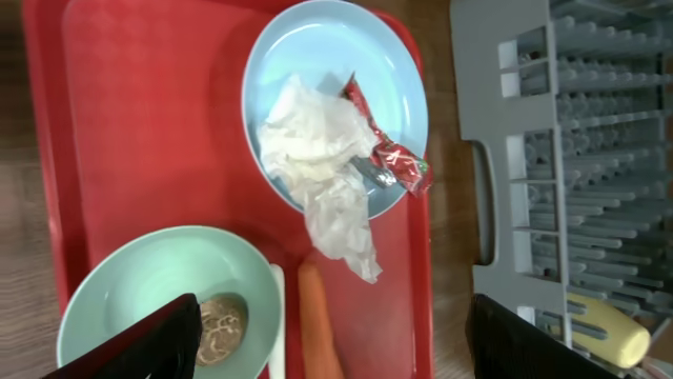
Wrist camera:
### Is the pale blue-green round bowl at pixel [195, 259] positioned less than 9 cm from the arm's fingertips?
no

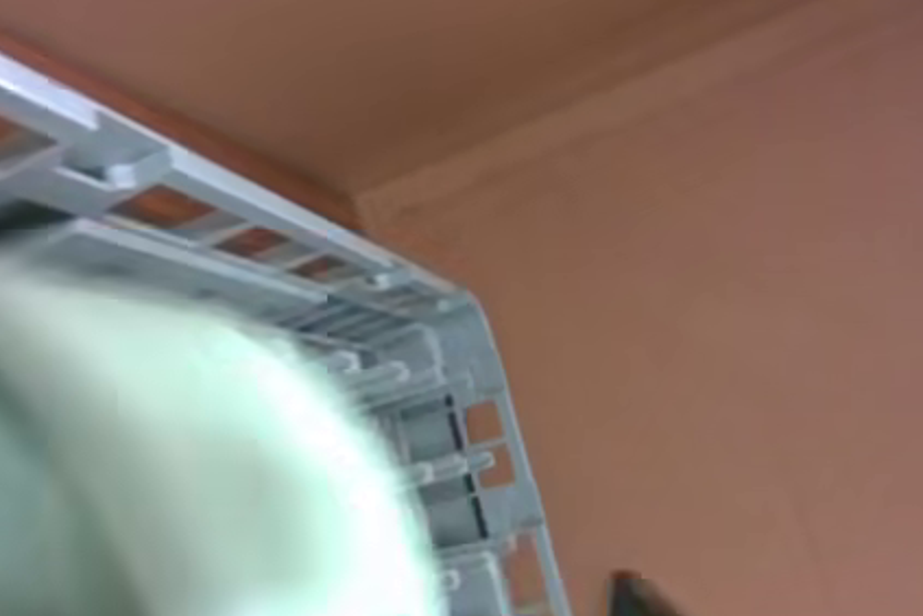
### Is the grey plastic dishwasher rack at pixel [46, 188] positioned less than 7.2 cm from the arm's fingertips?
no

